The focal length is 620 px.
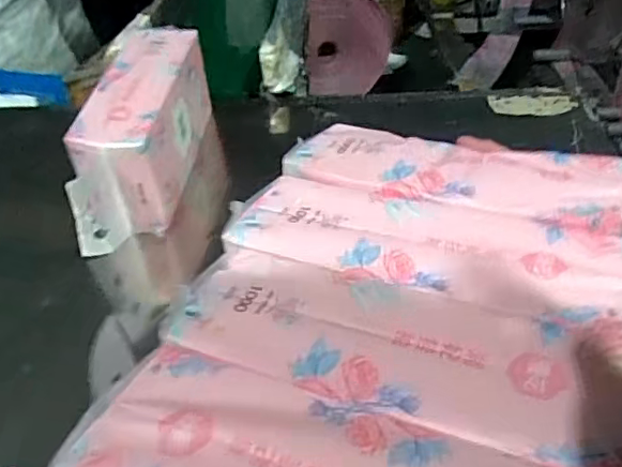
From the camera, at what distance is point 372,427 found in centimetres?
28.8

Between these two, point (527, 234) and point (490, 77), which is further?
point (490, 77)

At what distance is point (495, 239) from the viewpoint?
1.239 feet

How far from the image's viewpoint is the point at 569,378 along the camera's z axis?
11.52 inches

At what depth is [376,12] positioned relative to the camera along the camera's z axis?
7.121 feet

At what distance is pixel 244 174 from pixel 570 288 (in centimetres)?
68.6

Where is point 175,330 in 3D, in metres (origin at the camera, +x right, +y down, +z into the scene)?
(-0.075, 0.054, 0.351)

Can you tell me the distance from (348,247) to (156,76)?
1.348 ft

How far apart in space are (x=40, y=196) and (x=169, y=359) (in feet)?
2.539

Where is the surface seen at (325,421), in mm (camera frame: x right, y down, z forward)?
(7, 88, 295)

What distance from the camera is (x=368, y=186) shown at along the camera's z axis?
0.434m

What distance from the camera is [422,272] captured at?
1.198ft

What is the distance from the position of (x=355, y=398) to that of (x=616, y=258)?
0.178 metres

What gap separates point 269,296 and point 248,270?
25mm

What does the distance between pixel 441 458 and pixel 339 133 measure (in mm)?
290

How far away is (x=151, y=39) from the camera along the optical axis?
76.2cm

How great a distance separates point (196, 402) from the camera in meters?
0.315

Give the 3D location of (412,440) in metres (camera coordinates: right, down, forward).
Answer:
(0.046, 0.093, 0.280)

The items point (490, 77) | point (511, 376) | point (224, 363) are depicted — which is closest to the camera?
point (511, 376)

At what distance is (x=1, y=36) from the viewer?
80.03 inches

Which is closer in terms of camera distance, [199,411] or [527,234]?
[199,411]

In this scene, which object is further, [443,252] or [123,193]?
[123,193]

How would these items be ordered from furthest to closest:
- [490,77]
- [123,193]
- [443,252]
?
[490,77] > [123,193] > [443,252]
